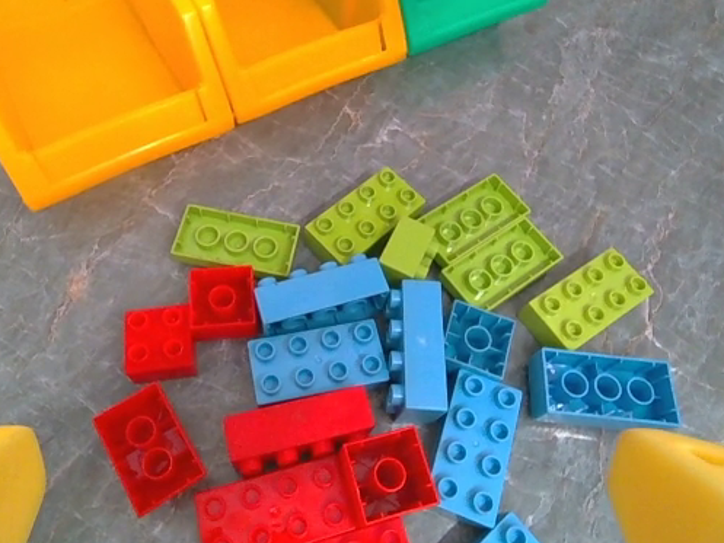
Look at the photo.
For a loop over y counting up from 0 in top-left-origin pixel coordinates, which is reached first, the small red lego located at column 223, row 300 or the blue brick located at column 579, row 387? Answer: The small red lego.
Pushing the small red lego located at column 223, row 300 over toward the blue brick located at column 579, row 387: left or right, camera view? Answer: Right.
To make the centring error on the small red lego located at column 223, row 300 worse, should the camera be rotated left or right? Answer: Right.
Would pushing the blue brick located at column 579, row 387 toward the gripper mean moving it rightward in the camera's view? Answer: No.
